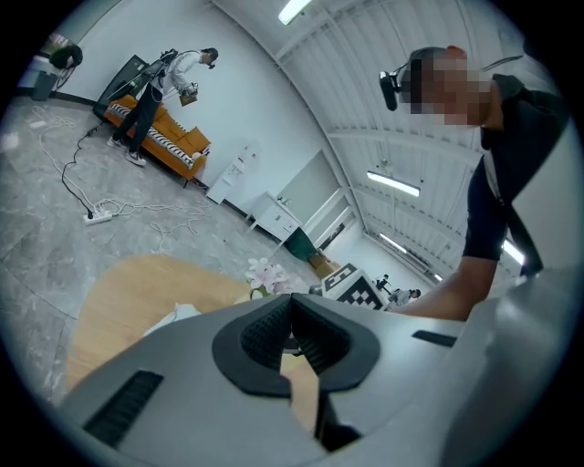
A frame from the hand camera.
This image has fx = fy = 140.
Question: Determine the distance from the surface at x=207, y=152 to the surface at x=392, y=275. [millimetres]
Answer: Approximately 6101 millimetres.

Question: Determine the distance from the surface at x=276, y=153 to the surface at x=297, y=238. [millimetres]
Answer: Approximately 2123 millimetres.

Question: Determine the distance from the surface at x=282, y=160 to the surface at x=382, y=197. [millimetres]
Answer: Approximately 2780 millimetres.

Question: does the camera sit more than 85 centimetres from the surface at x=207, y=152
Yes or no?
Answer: Yes.

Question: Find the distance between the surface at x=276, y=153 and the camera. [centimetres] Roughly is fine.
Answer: Approximately 268 centimetres.

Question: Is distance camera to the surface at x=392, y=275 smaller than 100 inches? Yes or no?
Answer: No.

